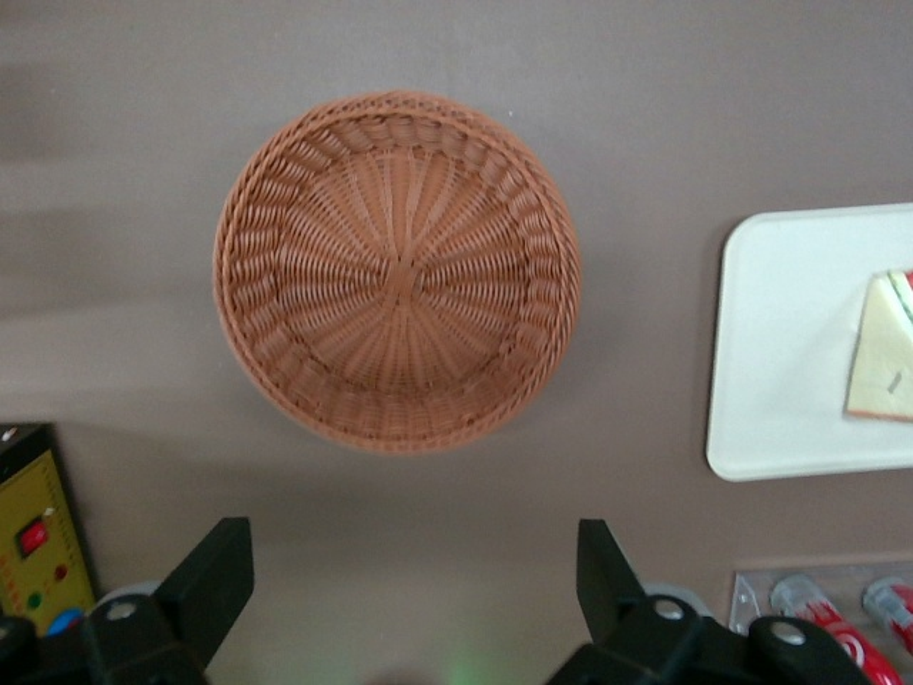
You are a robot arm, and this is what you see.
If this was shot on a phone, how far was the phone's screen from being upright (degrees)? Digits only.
72
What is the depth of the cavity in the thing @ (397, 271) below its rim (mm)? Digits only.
45
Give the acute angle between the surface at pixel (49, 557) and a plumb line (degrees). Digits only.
0
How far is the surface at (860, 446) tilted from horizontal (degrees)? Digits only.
1
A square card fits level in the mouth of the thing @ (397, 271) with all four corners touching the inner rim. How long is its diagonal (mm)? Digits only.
277
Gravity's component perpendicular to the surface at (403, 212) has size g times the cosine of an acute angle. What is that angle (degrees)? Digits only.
2
